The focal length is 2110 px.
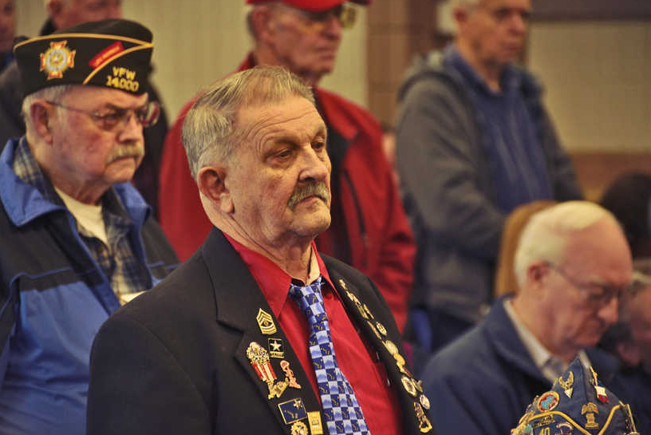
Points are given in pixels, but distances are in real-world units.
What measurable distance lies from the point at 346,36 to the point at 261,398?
921 cm

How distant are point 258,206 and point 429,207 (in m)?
3.99

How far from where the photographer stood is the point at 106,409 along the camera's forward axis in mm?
3598

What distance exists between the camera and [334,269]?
4.35 m

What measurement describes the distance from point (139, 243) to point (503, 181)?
2963 millimetres

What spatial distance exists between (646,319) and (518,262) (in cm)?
42

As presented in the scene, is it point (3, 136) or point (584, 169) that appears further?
point (584, 169)

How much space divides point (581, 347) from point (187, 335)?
2643 millimetres

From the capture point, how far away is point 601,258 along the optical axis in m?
6.15

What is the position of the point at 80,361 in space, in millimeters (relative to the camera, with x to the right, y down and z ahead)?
(-541, 318, 4643)

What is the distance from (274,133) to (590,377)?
0.78 metres

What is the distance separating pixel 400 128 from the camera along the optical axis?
817cm

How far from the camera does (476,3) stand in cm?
841

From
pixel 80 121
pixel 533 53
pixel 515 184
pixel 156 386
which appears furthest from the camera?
pixel 533 53

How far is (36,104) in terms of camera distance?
16.8 ft

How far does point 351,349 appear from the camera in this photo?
403 cm

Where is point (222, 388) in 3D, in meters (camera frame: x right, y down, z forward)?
(-0.18, 0.29, 3.63)

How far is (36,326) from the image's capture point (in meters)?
4.64

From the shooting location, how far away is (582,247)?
20.2 ft

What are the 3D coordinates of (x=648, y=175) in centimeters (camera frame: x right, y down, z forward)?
(139, -18, 909)

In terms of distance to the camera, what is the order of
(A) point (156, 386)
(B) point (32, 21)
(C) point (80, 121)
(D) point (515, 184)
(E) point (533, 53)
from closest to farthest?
(A) point (156, 386), (C) point (80, 121), (B) point (32, 21), (D) point (515, 184), (E) point (533, 53)

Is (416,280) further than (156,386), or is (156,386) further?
(416,280)
